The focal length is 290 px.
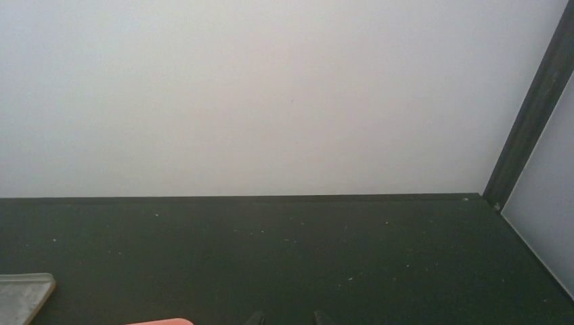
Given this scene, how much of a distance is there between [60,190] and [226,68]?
1.511 feet

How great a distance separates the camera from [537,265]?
42.4 cm

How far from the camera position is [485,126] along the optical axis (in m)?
0.506

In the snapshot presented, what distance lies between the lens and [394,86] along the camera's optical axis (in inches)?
18.56

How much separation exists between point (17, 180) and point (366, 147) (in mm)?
712

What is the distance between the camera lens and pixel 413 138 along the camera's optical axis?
1.715ft

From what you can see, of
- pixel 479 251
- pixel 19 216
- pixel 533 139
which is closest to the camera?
pixel 479 251

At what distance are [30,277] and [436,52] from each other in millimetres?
696

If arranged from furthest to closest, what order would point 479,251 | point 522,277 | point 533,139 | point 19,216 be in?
1. point 19,216
2. point 533,139
3. point 479,251
4. point 522,277

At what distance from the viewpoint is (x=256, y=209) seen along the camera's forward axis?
55.3 cm

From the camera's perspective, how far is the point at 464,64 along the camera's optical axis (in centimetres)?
44.8

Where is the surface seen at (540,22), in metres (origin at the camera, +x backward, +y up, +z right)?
(-0.414, 0.201, 0.366)

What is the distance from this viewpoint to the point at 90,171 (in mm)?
584

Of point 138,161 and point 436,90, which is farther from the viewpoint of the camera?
point 138,161

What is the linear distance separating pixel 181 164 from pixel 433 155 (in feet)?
1.566

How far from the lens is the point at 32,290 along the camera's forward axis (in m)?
0.417

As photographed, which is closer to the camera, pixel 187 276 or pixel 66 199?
pixel 187 276

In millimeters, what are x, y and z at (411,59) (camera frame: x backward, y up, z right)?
(-447, 159, 196)

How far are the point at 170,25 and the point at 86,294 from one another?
408mm

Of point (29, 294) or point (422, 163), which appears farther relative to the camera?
point (422, 163)

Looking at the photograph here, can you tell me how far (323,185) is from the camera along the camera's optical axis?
0.586m

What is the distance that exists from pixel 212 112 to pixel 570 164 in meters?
0.559

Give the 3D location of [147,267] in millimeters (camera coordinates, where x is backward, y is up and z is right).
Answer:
(-450, -160, -210)
